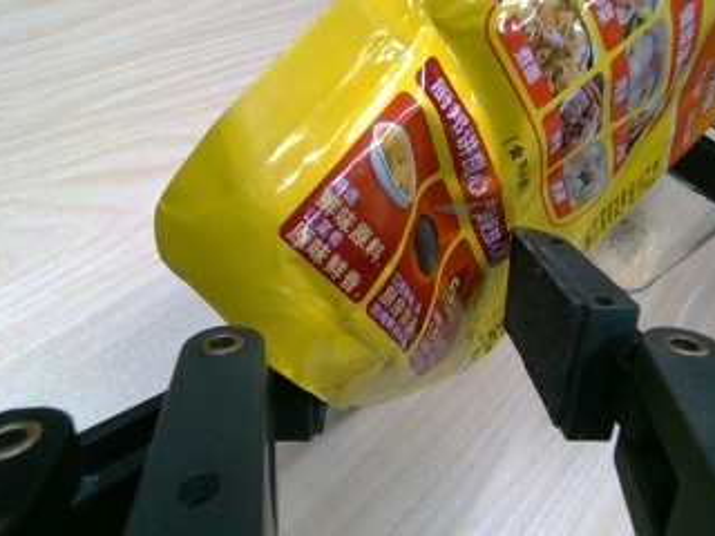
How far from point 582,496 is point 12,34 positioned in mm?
313

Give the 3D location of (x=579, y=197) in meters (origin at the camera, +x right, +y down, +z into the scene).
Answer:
(0.059, -0.019, 0.124)

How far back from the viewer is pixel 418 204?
3.54 inches

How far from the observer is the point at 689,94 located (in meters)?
0.143

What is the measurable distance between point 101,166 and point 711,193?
242mm

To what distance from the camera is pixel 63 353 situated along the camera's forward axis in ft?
0.513

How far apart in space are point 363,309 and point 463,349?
0.046 m

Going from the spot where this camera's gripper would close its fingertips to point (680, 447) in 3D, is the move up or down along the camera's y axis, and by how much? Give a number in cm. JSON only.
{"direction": "down", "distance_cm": 2.0}

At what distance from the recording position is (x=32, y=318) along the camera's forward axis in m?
0.161

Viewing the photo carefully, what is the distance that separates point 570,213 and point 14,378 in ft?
0.545

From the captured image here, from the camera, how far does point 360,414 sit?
167 millimetres

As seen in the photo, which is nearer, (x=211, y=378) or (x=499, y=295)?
(x=211, y=378)

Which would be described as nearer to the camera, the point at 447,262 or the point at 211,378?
the point at 211,378

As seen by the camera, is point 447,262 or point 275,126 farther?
point 447,262

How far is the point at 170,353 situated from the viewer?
0.164 metres

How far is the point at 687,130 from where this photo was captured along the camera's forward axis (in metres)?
0.155

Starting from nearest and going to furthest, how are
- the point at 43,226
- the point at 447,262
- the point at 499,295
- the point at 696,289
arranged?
the point at 447,262 → the point at 499,295 → the point at 43,226 → the point at 696,289

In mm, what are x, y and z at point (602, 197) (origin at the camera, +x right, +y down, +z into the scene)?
(71, -21, 136)

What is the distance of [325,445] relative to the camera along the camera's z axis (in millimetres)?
158

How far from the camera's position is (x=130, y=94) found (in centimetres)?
23.1

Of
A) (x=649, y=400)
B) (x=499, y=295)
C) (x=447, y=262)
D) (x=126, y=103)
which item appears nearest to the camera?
(x=649, y=400)

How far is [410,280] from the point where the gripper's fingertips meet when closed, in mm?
19

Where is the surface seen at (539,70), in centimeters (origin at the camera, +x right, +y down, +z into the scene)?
(4.1, -4.4, 10.6)

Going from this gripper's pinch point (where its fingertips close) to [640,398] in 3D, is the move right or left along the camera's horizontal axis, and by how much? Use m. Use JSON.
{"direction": "right", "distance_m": 0.024}

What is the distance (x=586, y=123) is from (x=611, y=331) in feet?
0.221

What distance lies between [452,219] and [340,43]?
0.038 metres

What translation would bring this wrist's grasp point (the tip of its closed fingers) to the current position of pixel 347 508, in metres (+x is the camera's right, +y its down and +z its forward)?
(-0.021, 0.072, 0.038)
